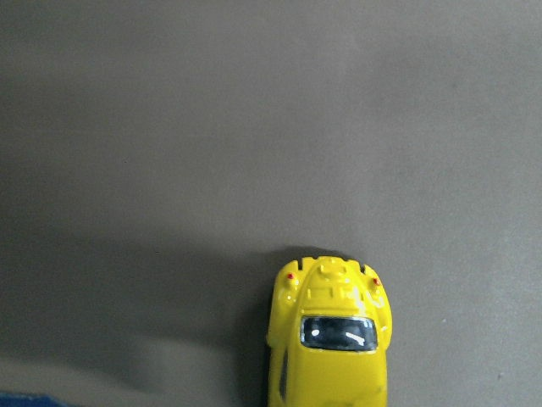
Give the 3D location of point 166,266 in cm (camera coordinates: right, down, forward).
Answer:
(-4.4, 2.7, 16.2)

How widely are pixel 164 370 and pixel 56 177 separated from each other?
91mm

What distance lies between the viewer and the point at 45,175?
15.7cm

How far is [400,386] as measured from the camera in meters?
0.17

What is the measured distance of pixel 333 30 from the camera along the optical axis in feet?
0.51

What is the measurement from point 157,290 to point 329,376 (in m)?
0.08

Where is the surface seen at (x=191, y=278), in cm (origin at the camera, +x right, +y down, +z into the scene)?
(-3.3, 3.2, 16.2)

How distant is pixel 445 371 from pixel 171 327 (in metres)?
0.12

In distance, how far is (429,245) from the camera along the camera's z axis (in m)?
0.17

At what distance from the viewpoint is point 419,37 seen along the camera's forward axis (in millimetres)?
157

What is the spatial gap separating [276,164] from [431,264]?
78mm

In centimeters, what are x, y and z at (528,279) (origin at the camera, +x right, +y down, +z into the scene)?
(11.0, 3.3, 16.7)

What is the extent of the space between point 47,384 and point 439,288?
170 mm

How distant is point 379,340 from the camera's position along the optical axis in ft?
0.45

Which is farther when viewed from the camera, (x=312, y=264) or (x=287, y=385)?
(x=312, y=264)

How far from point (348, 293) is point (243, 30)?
0.11 m

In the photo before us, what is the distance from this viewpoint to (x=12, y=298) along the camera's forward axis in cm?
16.0

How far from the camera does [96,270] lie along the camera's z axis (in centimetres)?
16.1

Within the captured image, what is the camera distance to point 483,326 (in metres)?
0.17

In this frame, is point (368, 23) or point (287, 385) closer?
point (287, 385)
